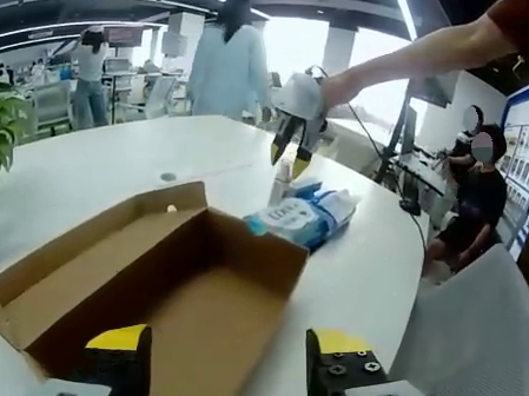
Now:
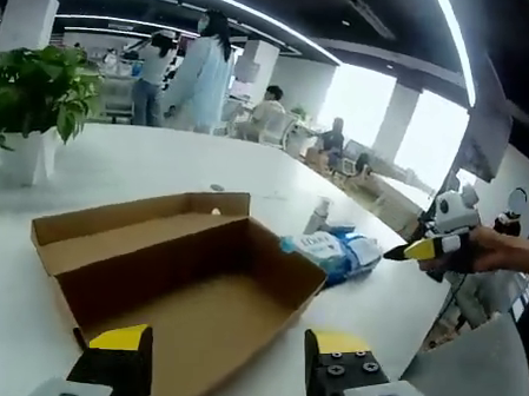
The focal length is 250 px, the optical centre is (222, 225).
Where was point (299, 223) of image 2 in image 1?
[262, 192]
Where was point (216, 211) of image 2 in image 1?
[171, 208]
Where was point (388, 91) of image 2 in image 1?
[322, 36]
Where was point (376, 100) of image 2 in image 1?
[312, 47]
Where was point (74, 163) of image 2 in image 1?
[17, 195]
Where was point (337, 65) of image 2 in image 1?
[266, 20]
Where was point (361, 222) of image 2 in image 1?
[325, 174]
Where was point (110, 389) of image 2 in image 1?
on the gripper
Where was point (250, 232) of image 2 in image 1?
[213, 224]
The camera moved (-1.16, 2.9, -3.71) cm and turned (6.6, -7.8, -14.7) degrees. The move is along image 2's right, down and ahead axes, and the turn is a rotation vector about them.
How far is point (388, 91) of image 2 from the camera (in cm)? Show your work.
Match in image 1: (322, 36)
Lens distortion: too large to triangulate
Depth by eye ≈ 393.7 cm
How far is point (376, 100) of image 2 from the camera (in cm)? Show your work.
Match in image 1: (312, 47)
Lens distortion: too large to triangulate
Depth by eye ≈ 418.8 cm
